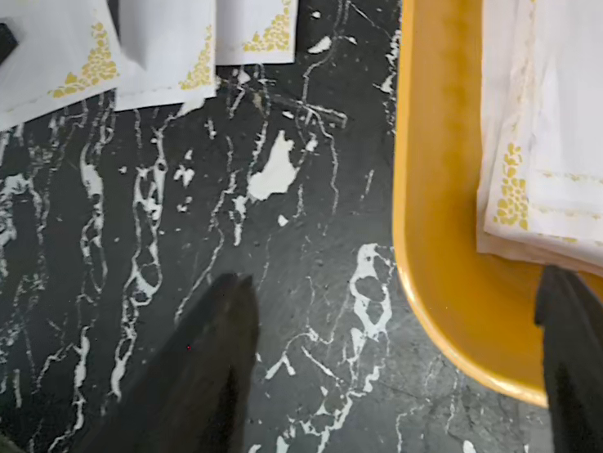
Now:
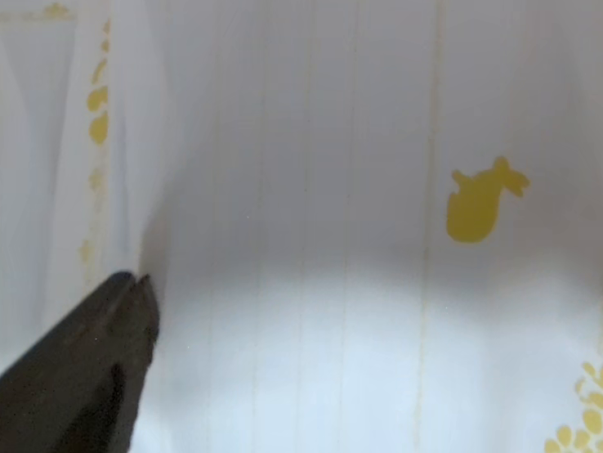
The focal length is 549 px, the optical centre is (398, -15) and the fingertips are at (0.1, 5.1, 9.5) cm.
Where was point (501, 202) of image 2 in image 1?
out of view
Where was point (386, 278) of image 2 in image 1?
out of view
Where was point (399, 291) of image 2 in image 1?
out of view
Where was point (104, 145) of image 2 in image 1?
[534, 2]
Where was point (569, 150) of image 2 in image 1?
out of view
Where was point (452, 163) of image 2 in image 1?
out of view
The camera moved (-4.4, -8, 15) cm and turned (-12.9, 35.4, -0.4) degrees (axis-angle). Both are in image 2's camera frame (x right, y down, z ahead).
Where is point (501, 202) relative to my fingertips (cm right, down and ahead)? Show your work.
Match in image 1: out of view, so can't triangulate
Depth ≈ 9.9 cm
Right of the camera ≈ 1.9 cm
Down from the camera ≈ 3.6 cm
From the fingertips = (right, down, depth) - fingertips = (1.9, 3.6, 9.9) - (0.1, 5.1, 9.5) = (1.8, -1.5, 0.4) cm
Is that point where the fingertips would close? maybe
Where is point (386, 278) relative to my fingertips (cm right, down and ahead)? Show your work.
Match in image 1: out of view, so can't triangulate
Depth ≈ 9.7 cm
Right of the camera ≈ -0.2 cm
Down from the camera ≈ 4.8 cm
From the fingertips = (right, down, depth) - fingertips = (-0.2, 4.8, 9.7) - (0.1, 5.1, 9.5) = (-0.3, -0.3, 0.2) cm
Is that point where the fingertips would close? yes
